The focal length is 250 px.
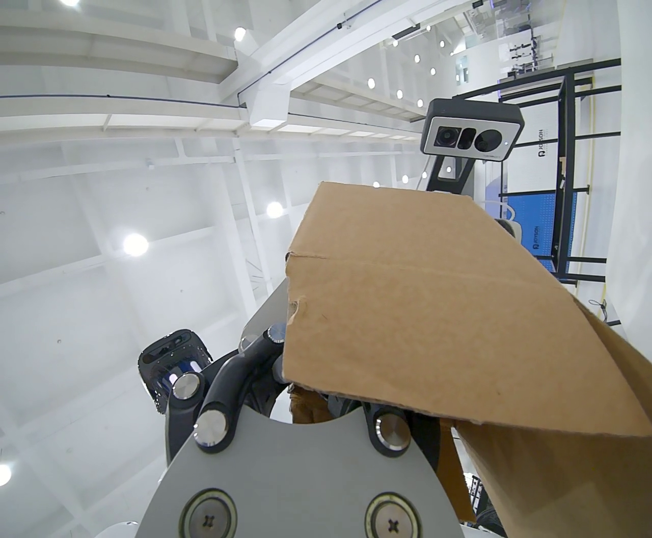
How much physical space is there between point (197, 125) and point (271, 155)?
46.50 inches

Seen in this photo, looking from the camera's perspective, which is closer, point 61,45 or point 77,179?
point 61,45

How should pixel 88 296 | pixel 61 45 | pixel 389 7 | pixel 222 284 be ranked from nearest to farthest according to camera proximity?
pixel 61 45 → pixel 389 7 → pixel 88 296 → pixel 222 284

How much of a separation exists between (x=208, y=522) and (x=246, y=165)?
4316 mm

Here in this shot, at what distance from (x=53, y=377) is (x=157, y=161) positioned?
9.917 feet

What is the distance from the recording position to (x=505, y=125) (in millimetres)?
160

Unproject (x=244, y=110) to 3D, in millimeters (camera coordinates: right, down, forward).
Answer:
(-922, -2240, 3505)

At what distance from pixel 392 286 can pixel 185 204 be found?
3.995 meters

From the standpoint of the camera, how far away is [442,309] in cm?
7.1

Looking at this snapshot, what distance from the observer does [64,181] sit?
9.163 ft

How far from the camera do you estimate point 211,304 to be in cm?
389.3

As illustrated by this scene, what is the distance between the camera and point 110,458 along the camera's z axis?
3.372 meters

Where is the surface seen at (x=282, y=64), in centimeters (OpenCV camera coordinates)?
(-34.0, -273.5, 323.3)

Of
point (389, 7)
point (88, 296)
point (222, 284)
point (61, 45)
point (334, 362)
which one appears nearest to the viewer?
point (334, 362)

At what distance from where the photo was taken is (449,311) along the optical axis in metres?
0.070

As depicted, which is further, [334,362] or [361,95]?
[361,95]

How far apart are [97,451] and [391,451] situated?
5.034m

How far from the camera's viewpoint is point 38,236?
8.934ft

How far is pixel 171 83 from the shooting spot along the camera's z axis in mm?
3295

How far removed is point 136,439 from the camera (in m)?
3.538

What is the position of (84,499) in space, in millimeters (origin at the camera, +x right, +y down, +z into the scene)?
(-3136, 3309, 3199)

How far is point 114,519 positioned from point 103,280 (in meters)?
3.670
